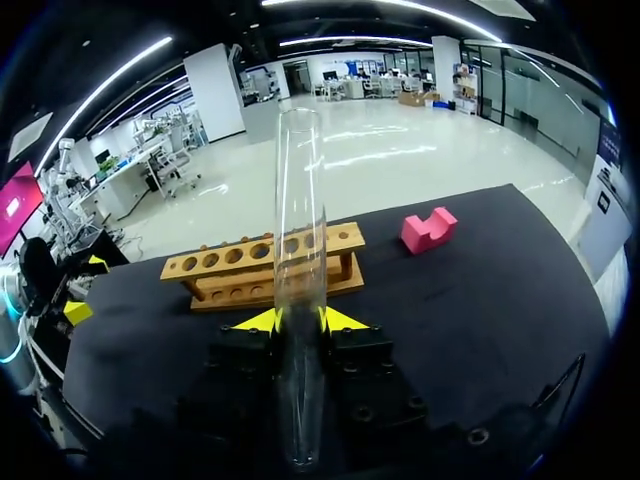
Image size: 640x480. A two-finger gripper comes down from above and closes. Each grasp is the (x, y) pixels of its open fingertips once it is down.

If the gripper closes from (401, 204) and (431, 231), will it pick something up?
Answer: No

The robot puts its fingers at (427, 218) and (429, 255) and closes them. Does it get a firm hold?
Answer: Yes

